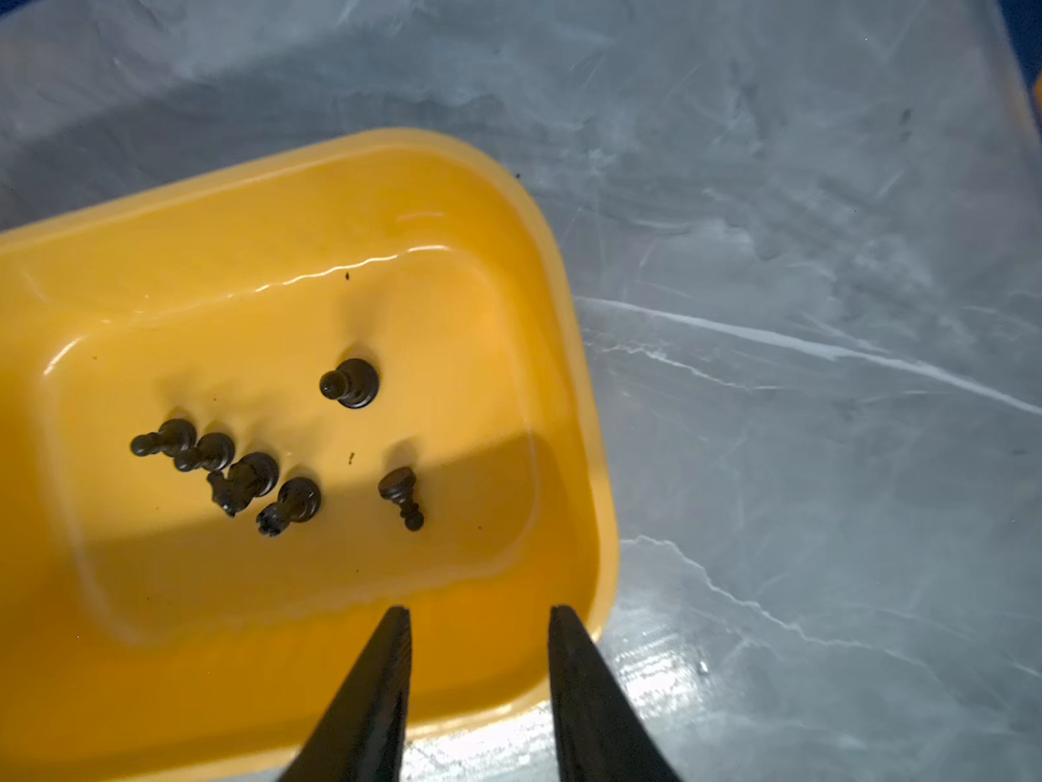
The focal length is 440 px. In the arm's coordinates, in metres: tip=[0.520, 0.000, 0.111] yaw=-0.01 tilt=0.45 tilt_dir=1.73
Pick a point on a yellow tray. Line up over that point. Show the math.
Yellow tray: at (572, 353)
Where the gripper would land: (490, 500)
Error right in the image: about 0.025 m
Error up in the image: about 0.056 m
Image right, in the arm's axes = (cos(yaw), sin(yaw)) = (cos(-0.01), sin(-0.01)) = (1.000, -0.010)
Image up, in the arm's axes = (-sin(yaw), cos(yaw)) = (0.010, 1.000)
Move = error right * image right + error up * image up = 0.025 * (1.000, -0.010) + 0.056 * (0.010, 1.000) = (0.026, 0.056) m
New position = tip + move = (0.520, 0.000) + (0.026, 0.056) = (0.546, 0.056) m
Distance to move = sqrt(0.026^2 + 0.056^2) = 0.062 m
Lined up to begin with (within 0.02 m)? 0.062 >= 0.02, so no
